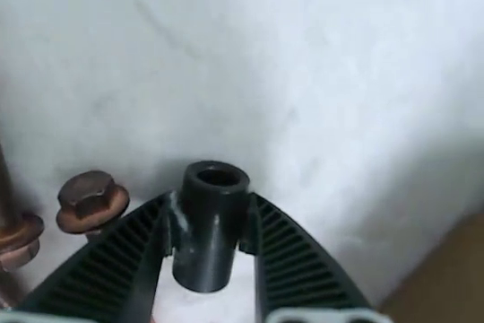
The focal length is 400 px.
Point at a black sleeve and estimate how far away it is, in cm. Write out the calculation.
Pixel: (210, 236)
Opposite edges: (188, 289), (224, 162)
Span in pixels = sqrt((224 - 188)^2 + (289 - 162)^2) = 132 px
Physical span ≈ 3.6 cm
Depth = focal length * physical span / span in pixels = 400 * 3.6 / 132 = 10.9 cm
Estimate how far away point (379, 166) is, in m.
0.111
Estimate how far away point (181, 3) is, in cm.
9.6
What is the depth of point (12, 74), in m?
0.103
